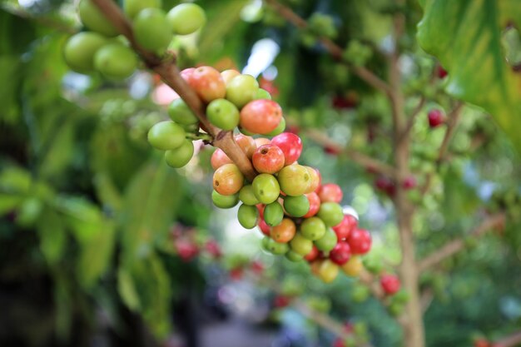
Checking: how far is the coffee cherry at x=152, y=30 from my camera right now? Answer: Approximately 25.2 centimetres.
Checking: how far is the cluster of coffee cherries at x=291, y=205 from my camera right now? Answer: Approximately 30.0 centimetres.
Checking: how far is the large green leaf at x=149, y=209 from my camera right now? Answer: Approximately 56.5 centimetres.
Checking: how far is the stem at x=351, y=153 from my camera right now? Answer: Approximately 50.1 centimetres.
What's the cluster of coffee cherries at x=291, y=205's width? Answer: Approximately 3.9 centimetres.
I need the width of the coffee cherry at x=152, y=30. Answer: Approximately 1.2 centimetres.
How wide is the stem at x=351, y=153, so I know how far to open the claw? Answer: Approximately 0.7 centimetres.
